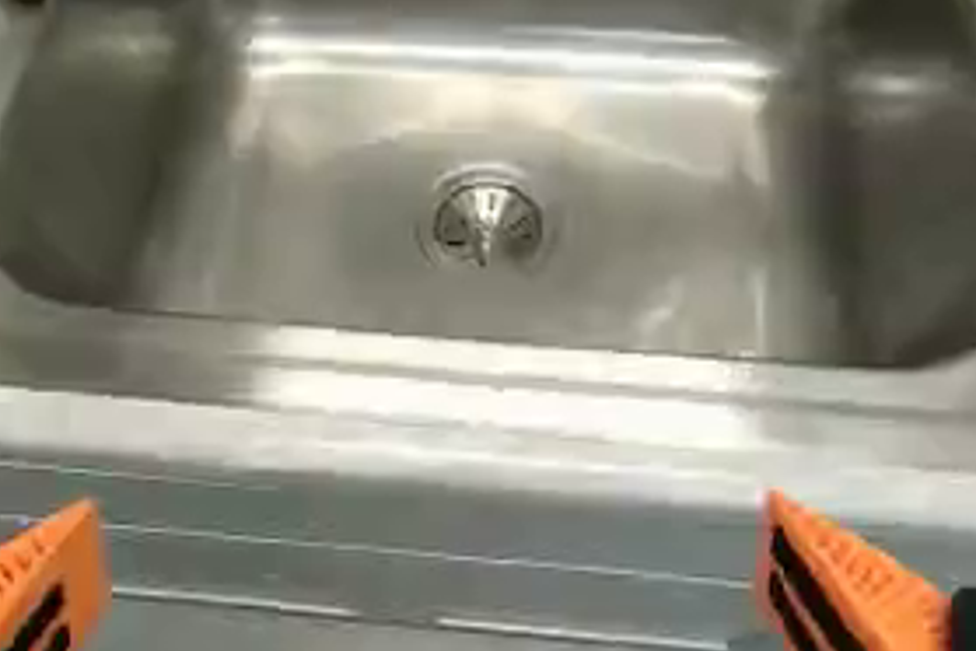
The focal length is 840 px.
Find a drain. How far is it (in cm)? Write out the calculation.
Pixel: (488, 225)
Opposite edges: (428, 222), (543, 222)
Span in pixels = 543 - 428 = 115 px
True span ≈ 9.3 cm
Depth = focal length * true span / span in pixels = 840 * 9.3 / 115 = 67.9 cm
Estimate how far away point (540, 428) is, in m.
0.372
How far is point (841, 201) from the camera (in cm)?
59.3
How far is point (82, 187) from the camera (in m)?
0.534
